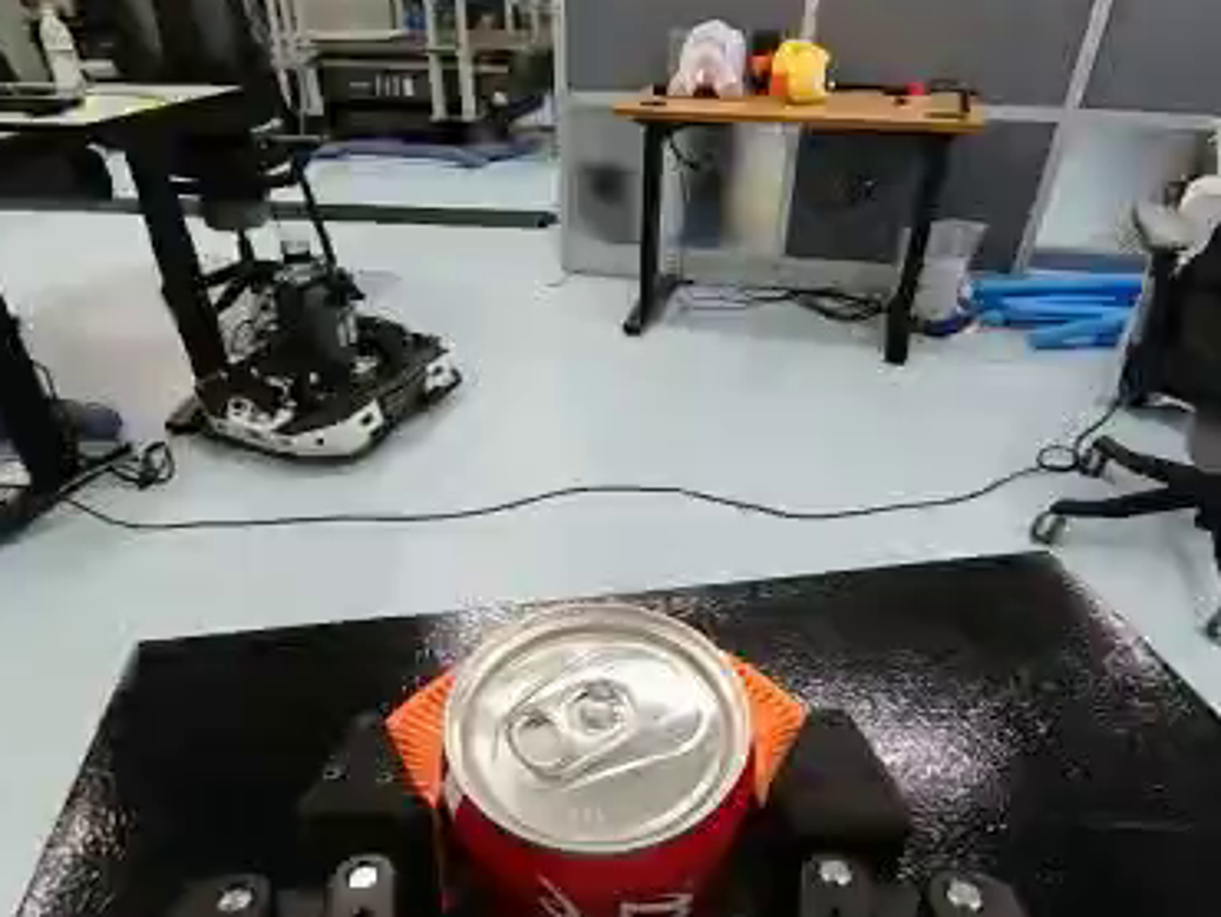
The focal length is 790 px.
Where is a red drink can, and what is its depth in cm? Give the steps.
Location: (595, 717)
Endpoints: (465, 849), (735, 836)
Apparent size = √((735 - 465)² + (849 - 836)²) = 270 px
Real size ≈ 5.0 cm
Depth = focal length · real size / apparent size = 790 · 5.0 / 270 = 14.6 cm
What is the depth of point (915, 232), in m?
2.468
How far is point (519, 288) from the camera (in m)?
3.126
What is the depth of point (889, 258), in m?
2.811
